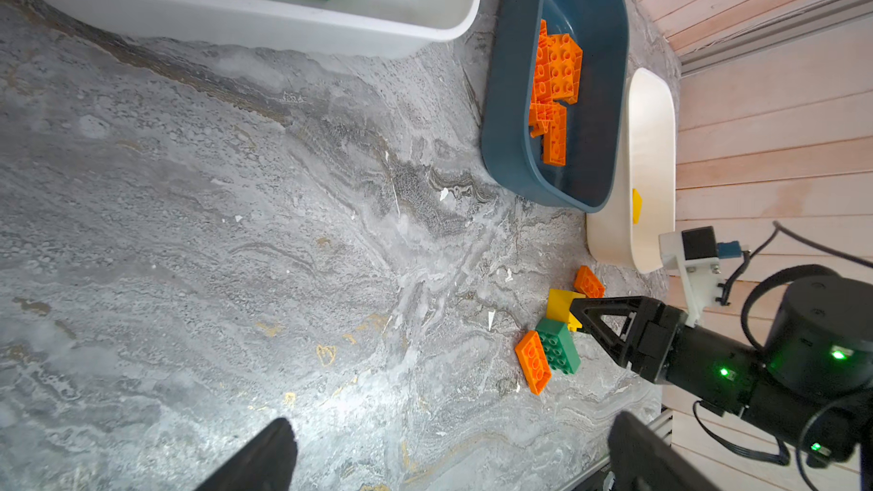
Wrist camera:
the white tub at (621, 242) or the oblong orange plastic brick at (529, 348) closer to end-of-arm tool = The oblong orange plastic brick.
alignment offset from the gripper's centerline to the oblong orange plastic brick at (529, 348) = Right 9.1 cm and down 16.7 cm.
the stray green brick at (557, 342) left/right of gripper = Right.
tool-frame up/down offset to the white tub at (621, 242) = Down 8.9 cm.
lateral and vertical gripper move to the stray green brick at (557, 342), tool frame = Right 12.7 cm and down 16.8 cm.
